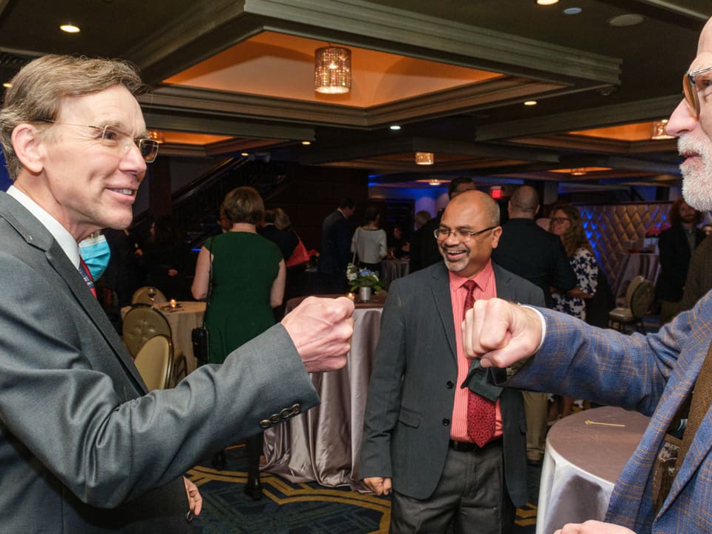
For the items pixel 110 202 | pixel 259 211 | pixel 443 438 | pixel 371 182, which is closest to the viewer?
pixel 110 202

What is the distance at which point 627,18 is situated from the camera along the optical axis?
4.11m

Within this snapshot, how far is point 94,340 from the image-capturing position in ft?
3.52

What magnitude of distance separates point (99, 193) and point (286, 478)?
2975mm

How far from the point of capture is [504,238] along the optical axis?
13.0ft

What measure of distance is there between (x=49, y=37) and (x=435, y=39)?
3.04 meters

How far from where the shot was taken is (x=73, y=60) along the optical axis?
1.21 metres

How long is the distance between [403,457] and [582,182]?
17.0 metres

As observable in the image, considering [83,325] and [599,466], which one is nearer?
[83,325]

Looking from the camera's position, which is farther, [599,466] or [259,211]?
[259,211]

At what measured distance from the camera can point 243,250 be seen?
11.7 ft

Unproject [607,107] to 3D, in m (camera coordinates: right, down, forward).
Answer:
(3.25, -2.06, 7.40)

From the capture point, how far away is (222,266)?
355 centimetres

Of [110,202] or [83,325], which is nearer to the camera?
[83,325]

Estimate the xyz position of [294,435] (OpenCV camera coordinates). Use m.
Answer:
(-0.40, 1.12, 3.83)

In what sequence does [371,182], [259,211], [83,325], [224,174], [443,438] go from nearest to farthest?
[83,325], [443,438], [259,211], [224,174], [371,182]

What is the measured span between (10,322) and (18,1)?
152 inches

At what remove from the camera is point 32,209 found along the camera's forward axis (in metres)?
1.18

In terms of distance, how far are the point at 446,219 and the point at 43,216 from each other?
1.50m

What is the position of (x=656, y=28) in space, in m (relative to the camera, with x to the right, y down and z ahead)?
(2.28, -1.81, 4.35)

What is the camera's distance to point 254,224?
12.2 ft

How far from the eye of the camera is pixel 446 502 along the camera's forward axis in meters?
2.07

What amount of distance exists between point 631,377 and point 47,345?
3.62 feet
